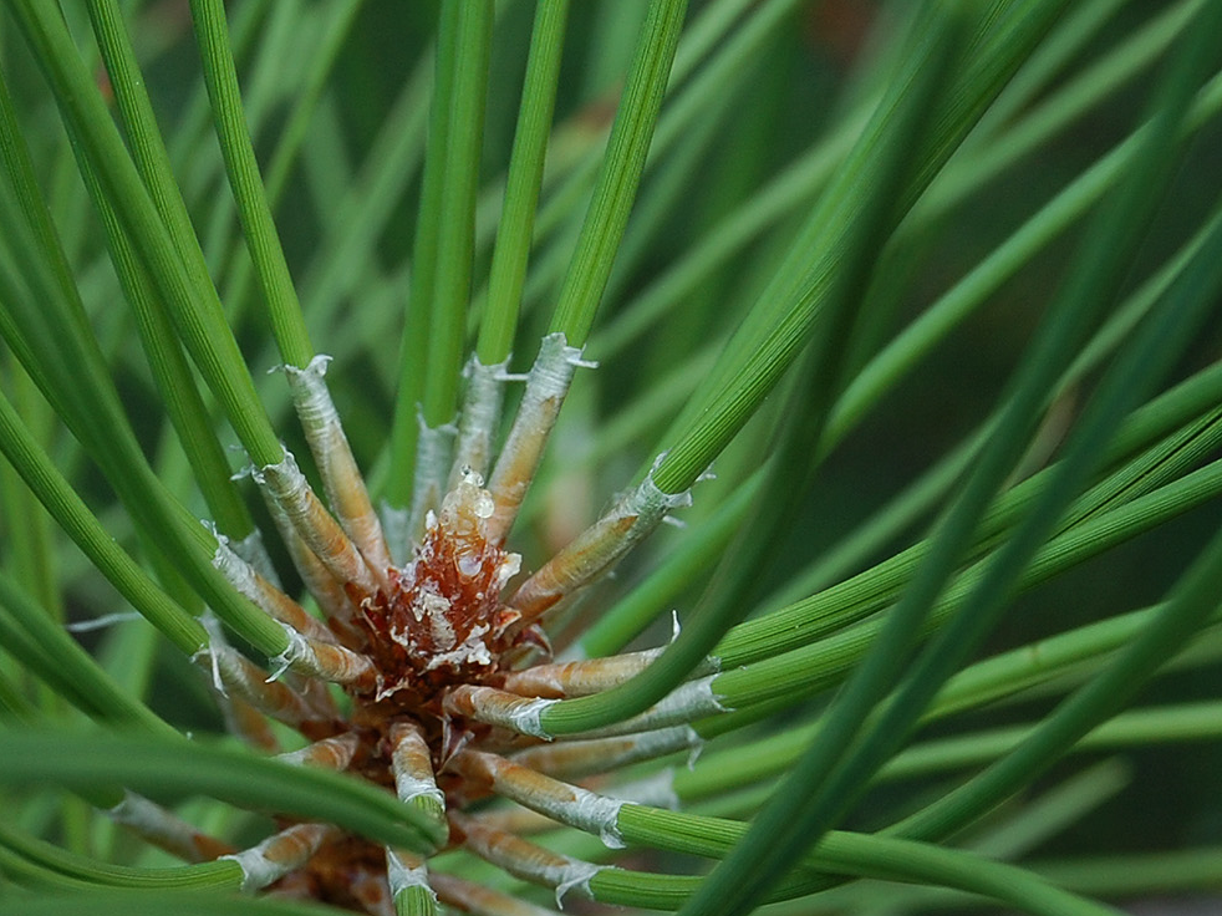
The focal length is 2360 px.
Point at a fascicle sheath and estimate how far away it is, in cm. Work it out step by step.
Location: (337, 461)
Opposite edges: (303, 369), (382, 579)
Size in pixels = √((382 − 303)² + (579 − 369)²) = 224 px
Actual size ≈ 1.1 cm
Distance from the camera = focal length × actual size / size in pixels = 2360 × 1.1 / 224 = 11.6 cm
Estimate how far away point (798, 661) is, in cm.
10.5
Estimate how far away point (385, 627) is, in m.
0.113
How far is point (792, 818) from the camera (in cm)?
8.6
